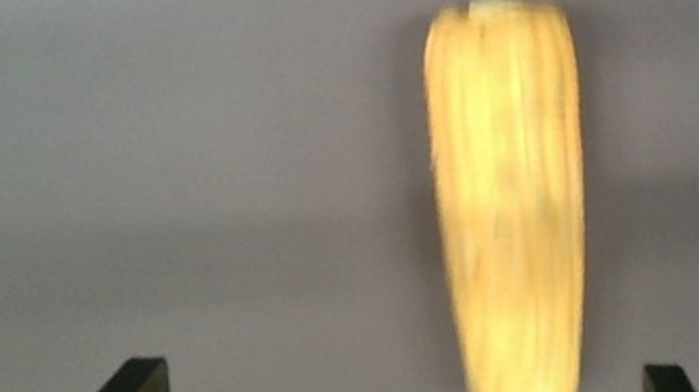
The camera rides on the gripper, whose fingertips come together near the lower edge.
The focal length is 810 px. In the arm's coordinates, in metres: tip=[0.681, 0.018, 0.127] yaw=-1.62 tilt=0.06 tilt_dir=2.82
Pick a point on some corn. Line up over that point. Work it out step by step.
Corn: at (507, 233)
Going straight down, the gripper lands at: (435, 211)
Gap right in the picture ≈ 0.024 m
Gap up in the picture ≈ -0.004 m
Picture right, in the arm's axes = (cos(yaw), sin(yaw)) = (cos(-1.62), sin(-1.62)) = (-0.049, -0.999)
Picture up, in the arm's axes = (-sin(yaw), cos(yaw)) = (0.999, -0.049)
Move = gap right × picture right + gap up × picture up = 0.024 × (-0.049, -0.999) + (-0.004) × (0.999, -0.049) = (-0.005, -0.024) m
New position = tip + move = (0.681, 0.018) + (-0.005, -0.024) = (0.676, -0.006) m
Distance to move = √((-0.005)² + (-0.024)²) = 0.025 m
Lined up to begin with (within 0.02 m)? 0.025 ≥ 0.02, so no
